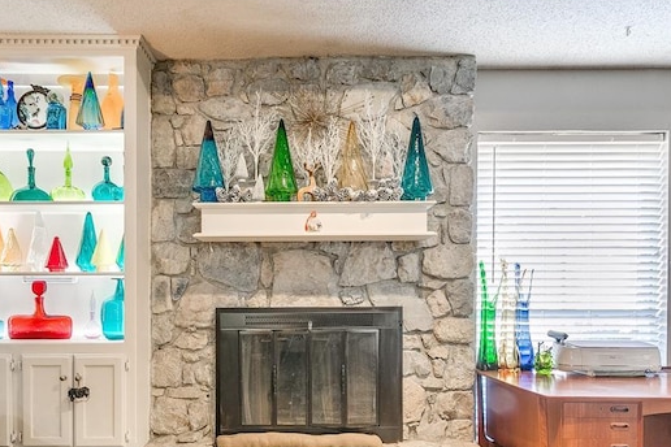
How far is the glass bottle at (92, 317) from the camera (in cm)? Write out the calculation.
Edges: (92, 291), (92, 339)
Actual size ≈ 25.1 cm
Size in pixels = 339 - 291 = 48 px
Focal length ≈ 590 px
Depth = focal length * actual size / size in pixels = 590 * 25.1 / 48 = 308.5 cm
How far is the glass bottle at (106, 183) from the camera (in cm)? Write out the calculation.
Edges: (107, 155), (107, 201)
Actual size ≈ 22.9 cm
Size in pixels = 201 - 155 = 46 px
Depth = focal length * actual size / size in pixels = 590 * 22.9 / 46 = 293.7 cm
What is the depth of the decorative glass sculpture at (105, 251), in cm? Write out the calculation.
Edges: (103, 229), (103, 272)
Actual size ≈ 21.7 cm
Size in pixels = 272 - 229 = 43 px
Depth = focal length * actual size / size in pixels = 590 * 21.7 / 43 = 297.7 cm
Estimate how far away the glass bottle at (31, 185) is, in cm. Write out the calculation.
Edges: (30, 148), (30, 202)
Actual size ≈ 26.9 cm
Size in pixels = 202 - 148 = 54 px
Depth = focal length * actual size / size in pixels = 590 * 26.9 / 54 = 293.9 cm
